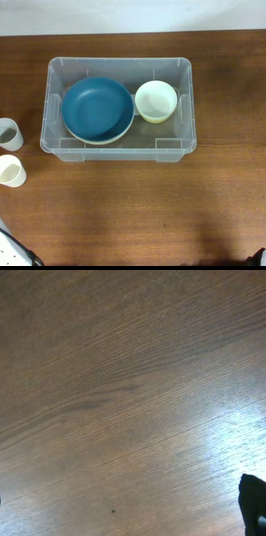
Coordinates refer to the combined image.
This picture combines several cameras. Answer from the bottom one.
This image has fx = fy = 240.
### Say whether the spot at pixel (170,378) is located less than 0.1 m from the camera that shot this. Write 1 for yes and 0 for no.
0

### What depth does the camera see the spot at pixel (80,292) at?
0.254 m

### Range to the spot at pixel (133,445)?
0.303 m

